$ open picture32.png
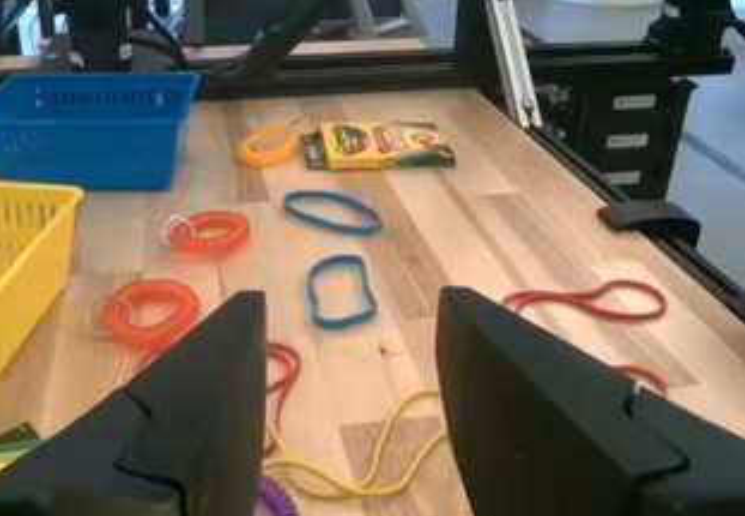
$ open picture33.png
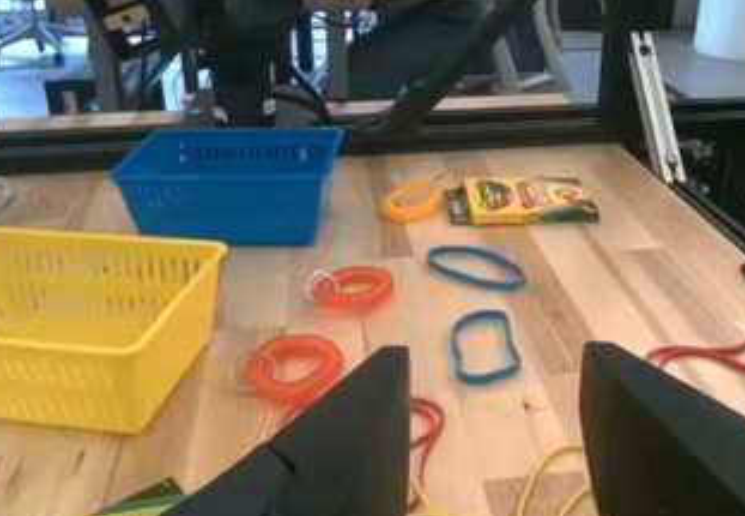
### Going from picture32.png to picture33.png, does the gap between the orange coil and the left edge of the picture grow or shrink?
grow

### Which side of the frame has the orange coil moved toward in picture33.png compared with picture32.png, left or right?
right

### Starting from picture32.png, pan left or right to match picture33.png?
left

